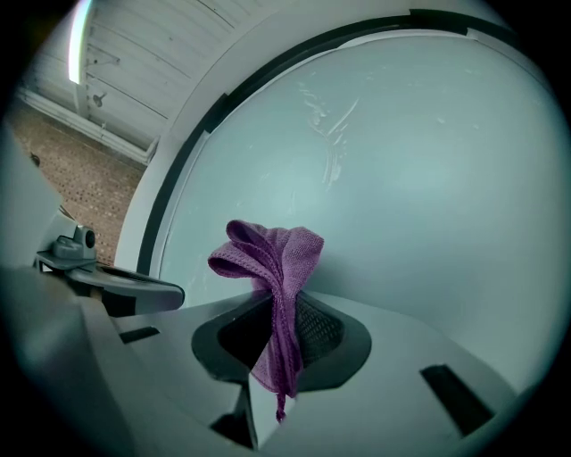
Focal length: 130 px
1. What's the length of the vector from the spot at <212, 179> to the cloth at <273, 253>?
Straight line: 364 mm.
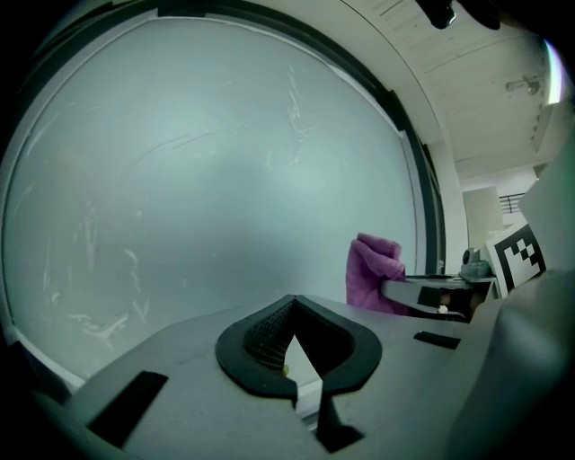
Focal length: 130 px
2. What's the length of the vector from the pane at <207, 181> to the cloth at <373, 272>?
Straight line: 265 mm.
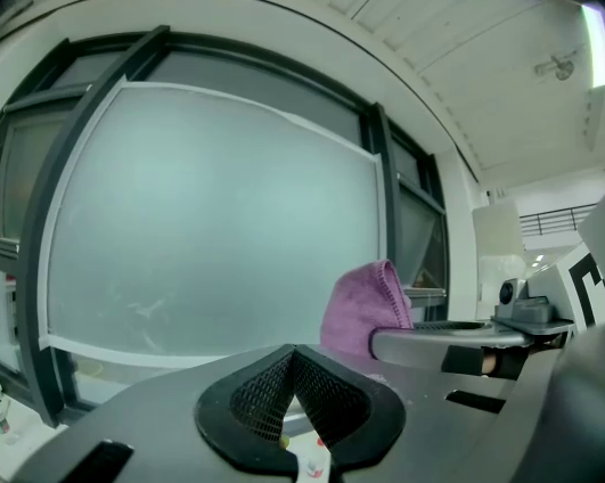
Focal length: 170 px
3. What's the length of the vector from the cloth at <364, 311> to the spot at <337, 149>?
Straight line: 1076 mm.
